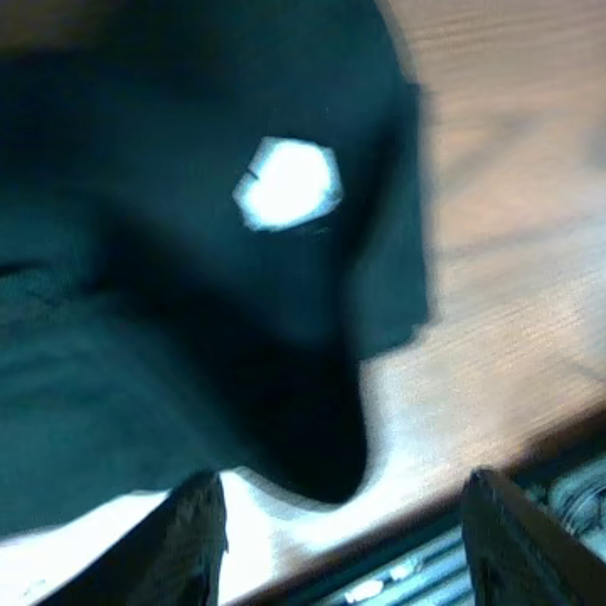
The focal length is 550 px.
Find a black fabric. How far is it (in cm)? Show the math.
Pixel: (123, 342)
Endpoints: (104, 35), (150, 489)
Size in the image = sqrt((150 - 104)**2 + (489 - 35)**2) = 456 px
True size ~ 19.2 cm
Depth = focal length * true size / size in the image = 550 * 19.2 / 456 = 23.2 cm
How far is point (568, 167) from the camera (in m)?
0.29
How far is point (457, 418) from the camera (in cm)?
31.2
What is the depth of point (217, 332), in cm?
24.7
